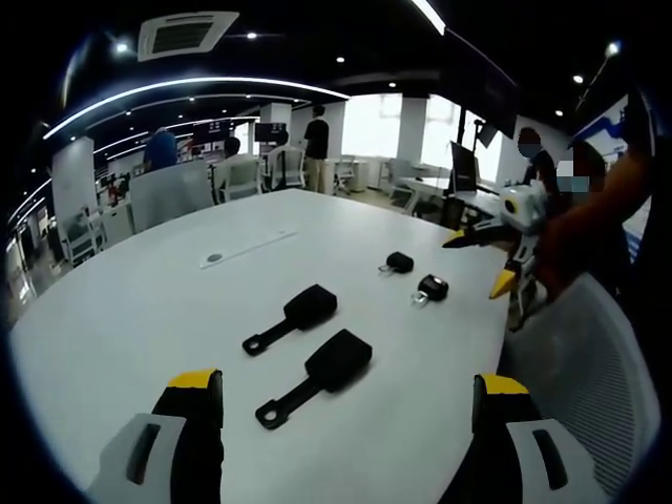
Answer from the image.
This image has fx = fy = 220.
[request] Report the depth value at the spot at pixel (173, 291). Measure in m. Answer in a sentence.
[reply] The depth is 0.35 m.
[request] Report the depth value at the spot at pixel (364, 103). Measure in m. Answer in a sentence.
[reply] The depth is 4.19 m.
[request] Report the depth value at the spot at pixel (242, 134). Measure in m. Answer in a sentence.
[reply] The depth is 4.97 m.
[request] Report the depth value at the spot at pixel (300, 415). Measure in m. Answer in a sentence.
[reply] The depth is 0.19 m.
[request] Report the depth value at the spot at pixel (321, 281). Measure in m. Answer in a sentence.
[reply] The depth is 0.41 m.
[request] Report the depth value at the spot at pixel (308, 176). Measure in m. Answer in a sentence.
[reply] The depth is 3.52 m.
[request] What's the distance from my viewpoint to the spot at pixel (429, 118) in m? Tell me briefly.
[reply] 3.52 m, roughly.
